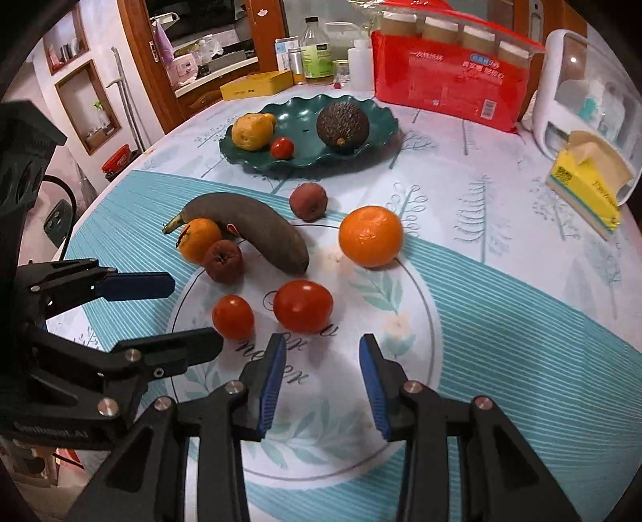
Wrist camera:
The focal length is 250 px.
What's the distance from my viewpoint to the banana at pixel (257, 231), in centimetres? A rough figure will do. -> 17 cm from the camera.
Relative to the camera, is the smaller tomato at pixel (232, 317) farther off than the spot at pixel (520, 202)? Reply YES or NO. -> NO
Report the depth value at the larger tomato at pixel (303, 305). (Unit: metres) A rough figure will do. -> About 0.14 m from the camera.
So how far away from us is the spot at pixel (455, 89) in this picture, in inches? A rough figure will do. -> I'd say 11 in.
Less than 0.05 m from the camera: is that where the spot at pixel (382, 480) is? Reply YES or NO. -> NO
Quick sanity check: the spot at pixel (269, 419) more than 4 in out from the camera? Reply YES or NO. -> NO
